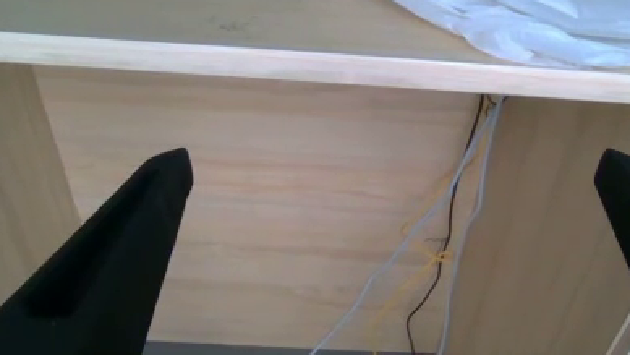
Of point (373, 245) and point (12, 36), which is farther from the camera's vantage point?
point (373, 245)

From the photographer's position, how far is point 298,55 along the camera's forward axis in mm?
276

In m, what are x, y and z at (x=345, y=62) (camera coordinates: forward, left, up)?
(0.275, -0.016, 0.060)

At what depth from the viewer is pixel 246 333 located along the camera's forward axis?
48.49 inches

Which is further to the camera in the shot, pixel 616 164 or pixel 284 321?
pixel 284 321

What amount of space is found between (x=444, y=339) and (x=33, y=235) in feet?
2.645

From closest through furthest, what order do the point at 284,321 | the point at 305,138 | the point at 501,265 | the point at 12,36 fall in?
the point at 12,36
the point at 501,265
the point at 305,138
the point at 284,321

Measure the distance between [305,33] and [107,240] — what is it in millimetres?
229

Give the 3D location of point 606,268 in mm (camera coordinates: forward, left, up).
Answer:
(477, -279, -87)

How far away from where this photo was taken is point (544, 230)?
62.5 cm

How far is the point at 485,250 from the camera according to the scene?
33.27 inches

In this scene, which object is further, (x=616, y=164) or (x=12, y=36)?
(x=12, y=36)

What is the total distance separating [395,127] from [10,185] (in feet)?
2.003

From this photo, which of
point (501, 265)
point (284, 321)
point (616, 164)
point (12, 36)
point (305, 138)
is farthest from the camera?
point (284, 321)

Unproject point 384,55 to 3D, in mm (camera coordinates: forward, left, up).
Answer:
(276, -37, 64)

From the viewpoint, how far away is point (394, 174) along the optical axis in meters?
0.932

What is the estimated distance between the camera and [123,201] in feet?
0.355

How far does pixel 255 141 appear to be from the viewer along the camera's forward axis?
3.024ft

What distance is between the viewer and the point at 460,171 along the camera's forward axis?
2.898 feet

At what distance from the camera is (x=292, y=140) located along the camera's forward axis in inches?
35.95

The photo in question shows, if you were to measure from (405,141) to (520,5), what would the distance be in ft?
1.949

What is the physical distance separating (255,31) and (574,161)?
416 mm

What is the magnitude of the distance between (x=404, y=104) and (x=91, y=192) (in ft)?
1.976
